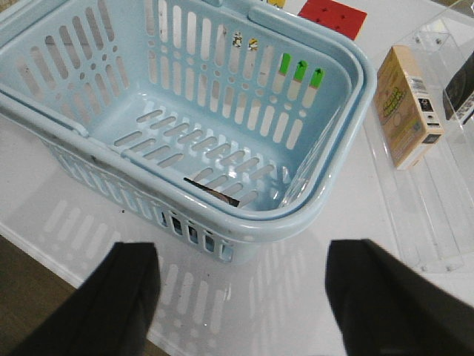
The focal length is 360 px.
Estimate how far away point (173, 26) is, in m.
0.42
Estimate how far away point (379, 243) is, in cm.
44.7
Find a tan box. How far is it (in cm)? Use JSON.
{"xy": [410, 122], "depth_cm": 46.7}
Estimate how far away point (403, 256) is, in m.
0.44
